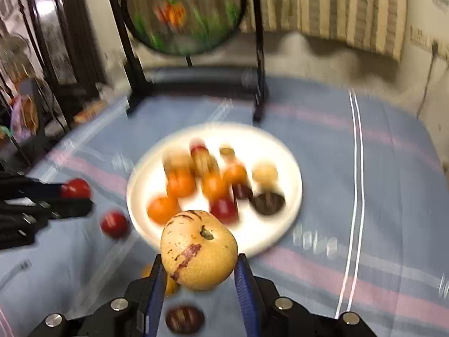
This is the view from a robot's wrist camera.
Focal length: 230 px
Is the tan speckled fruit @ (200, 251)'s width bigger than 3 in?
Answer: Nope
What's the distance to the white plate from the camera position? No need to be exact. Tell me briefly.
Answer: The white plate sits 11 in from the camera.
